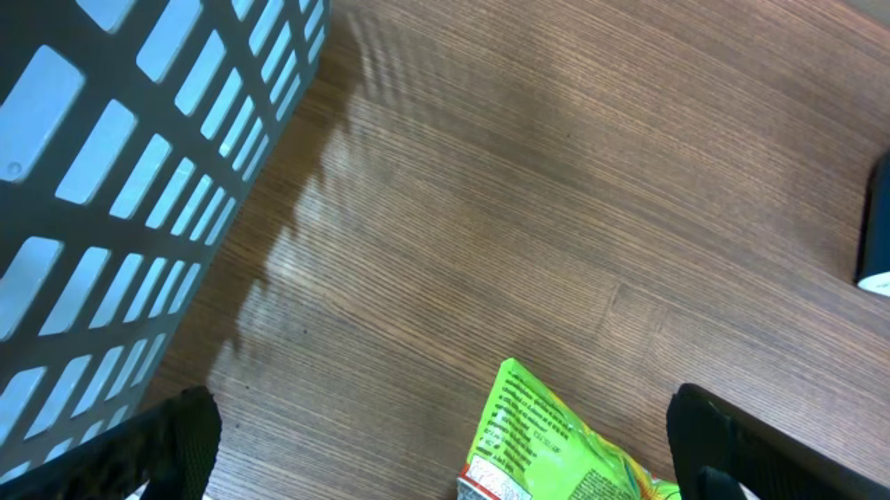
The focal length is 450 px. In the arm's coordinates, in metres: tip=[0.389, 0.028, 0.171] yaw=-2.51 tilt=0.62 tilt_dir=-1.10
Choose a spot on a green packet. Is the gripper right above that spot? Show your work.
Green packet: at (538, 457)
Going straight down, the gripper lands at: (409, 353)
Offset right in the image ≈ 0.072 m
Offset up in the image ≈ -0.055 m
Image right, in the arm's axes = (cos(yaw), sin(yaw)) = (cos(-2.51), sin(-2.51)) = (-0.807, -0.590)
Image up, in the arm's axes = (-sin(yaw), cos(yaw)) = (0.590, -0.807)
Move = offset right · image right + offset up · image up = 0.072 · (-0.807, -0.590) + (-0.055) · (0.590, -0.807) = (-0.091, 0.002) m
Target = tip + move = (0.389, 0.028) + (-0.091, 0.002) = (0.298, 0.030) m
Length of the move = √((-0.091)² + 0.002²) = 0.091 m
Lined up (within 0.02 m)? 0.091 ≥ 0.02, so no
